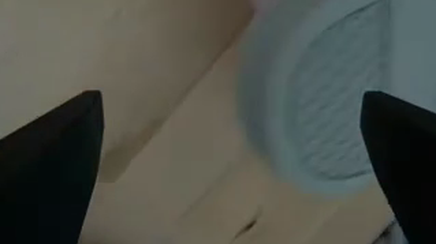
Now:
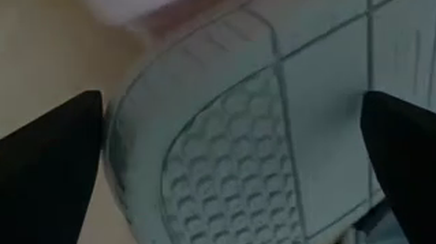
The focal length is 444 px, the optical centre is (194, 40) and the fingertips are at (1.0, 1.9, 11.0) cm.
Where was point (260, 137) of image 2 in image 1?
[367, 57]
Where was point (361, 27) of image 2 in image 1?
out of view
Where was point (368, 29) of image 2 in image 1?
out of view
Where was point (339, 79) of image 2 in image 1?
[430, 20]
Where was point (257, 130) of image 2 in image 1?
[366, 50]
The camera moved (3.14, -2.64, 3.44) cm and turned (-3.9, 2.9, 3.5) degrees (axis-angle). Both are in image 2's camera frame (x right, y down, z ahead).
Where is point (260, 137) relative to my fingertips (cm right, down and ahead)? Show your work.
Same point in image 1: (367, 57)
Lens distortion: small
Without the rotation = (367, 57) rotated by (3.9, -2.9, -3.5) degrees = (341, 17)
Disparity in y = 17 − 137 = -120 px
Pixels from centre = 17 − 40 = -23 px
Depth = (focal length × move down − pixels from centre × move ahead) ÷ disparity = (444 × (-2.64) − (-23) × 3.44) ÷ (-120) = (-1172.16 − (-79.12)) ÷ (-120) = -1093.04 ÷ (-120) = 9.1 cm
Right of the camera = (x − centre x) × depth ÷ focal length = (260 − 194) × 9.1 ÷ 444 = 1.4 cm
Down from the camera = (y − centre y) × depth ÷ focal length = (137 − 40) × 9.1 ÷ 444 = 2.0 cm
Offset = (right, down, depth) − fingertips = (1.4, 2.0, 9.1) − (1.0, 1.9, 11.0) = (0.4, 0.1, -1.9) cm
Between the fingers? yes
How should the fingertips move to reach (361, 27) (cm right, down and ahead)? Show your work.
Same point in image 1: out of view, so can't triangulate
Depth ≈ 9.8 cm
Right of the camera = (x − centre x) × depth ÷ focal length = (361 − 194) × 9.8 ÷ 444 = 3.7 cm
Down from the camera = (y − centre y) × depth ÷ focal length = (27 − 40) × 9.8 ÷ 444 = -0.3 cm
Offset = (right, down, depth) − fingertips = (3.7, -0.3, 9.8) − (1.0, 1.9, 11.0) = (2.7, -2.2, -1.2) cm
Between the fingers? no
